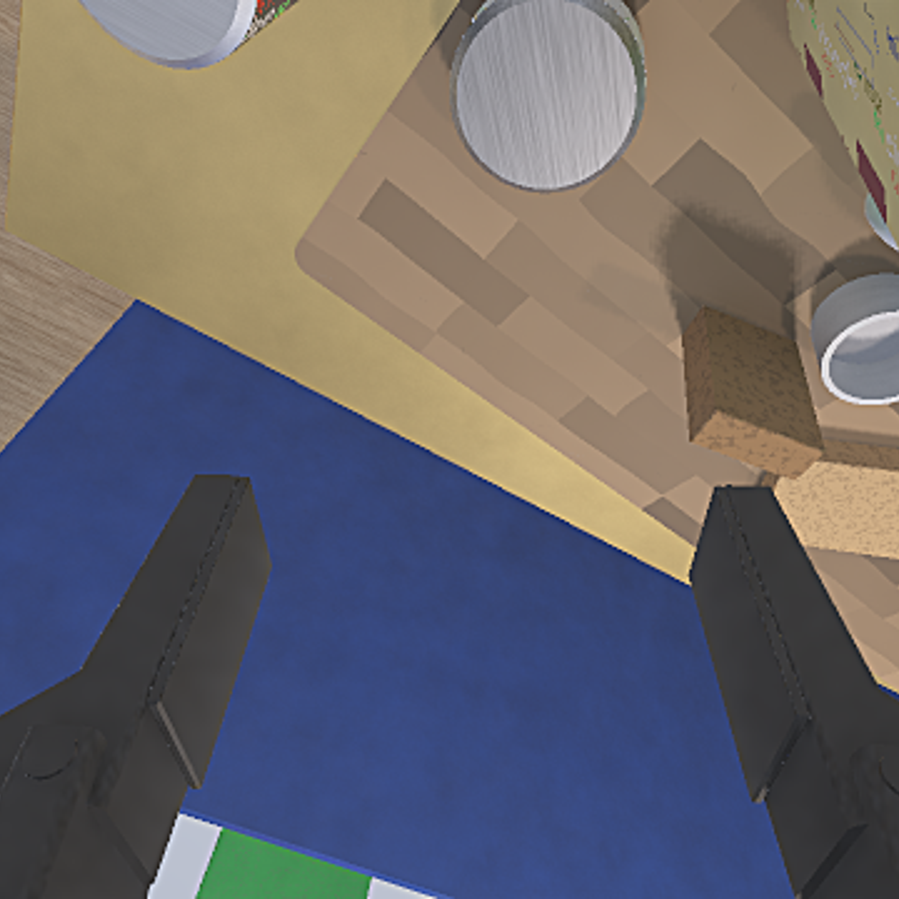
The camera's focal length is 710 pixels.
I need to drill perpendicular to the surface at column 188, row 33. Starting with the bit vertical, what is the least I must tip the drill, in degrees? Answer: 0
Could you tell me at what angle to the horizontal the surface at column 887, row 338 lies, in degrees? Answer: 0
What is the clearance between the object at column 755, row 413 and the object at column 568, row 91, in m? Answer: 0.11
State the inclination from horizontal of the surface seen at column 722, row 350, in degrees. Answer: 90
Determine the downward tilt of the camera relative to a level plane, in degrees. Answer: 44
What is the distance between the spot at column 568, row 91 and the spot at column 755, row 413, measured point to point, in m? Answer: 0.17
